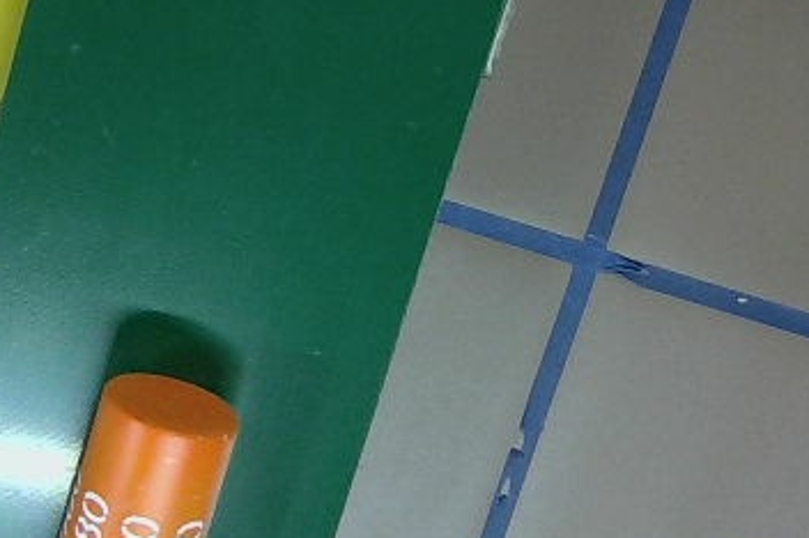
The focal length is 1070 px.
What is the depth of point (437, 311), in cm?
44.1
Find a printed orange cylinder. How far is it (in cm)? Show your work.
Pixel: (152, 470)
Opposite edges: (72, 498), (205, 537)
Apparent size = sqrt((205 - 72)^2 + (537 - 498)^2) = 139 px
Physical size ≈ 4.5 cm
Depth = focal length * physical size / apparent size = 1070 * 4.5 / 139 = 34.6 cm
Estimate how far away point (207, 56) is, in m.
0.349
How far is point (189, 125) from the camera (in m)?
0.353
